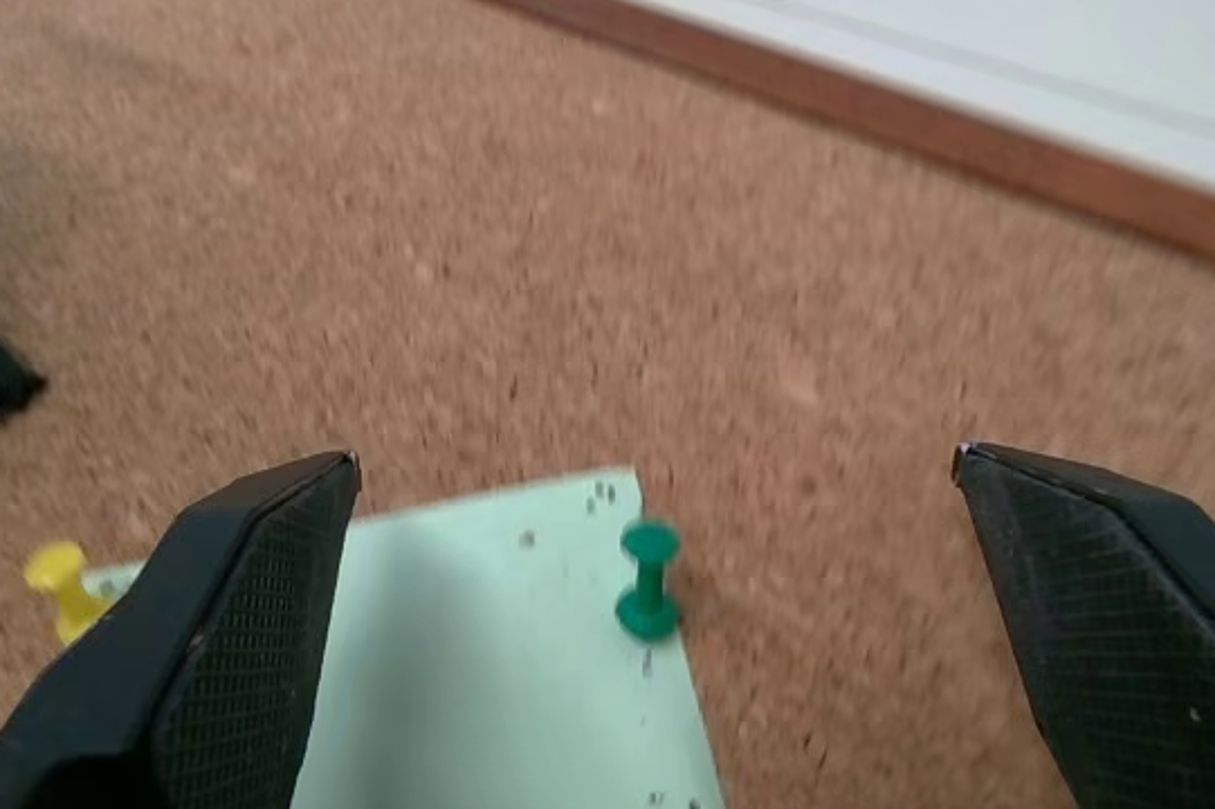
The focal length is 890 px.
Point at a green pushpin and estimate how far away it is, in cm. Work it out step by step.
Pixel: (650, 580)
Edge pixels: (647, 520), (647, 643)
Span in the image = 643 - 520 = 123 px
Real span: about 1.5 cm
Distance = focal length * real span / span in the image = 890 * 1.5 / 123 = 10.9 cm
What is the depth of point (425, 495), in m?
0.122
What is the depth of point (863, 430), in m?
0.124
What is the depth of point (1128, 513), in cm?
7.5
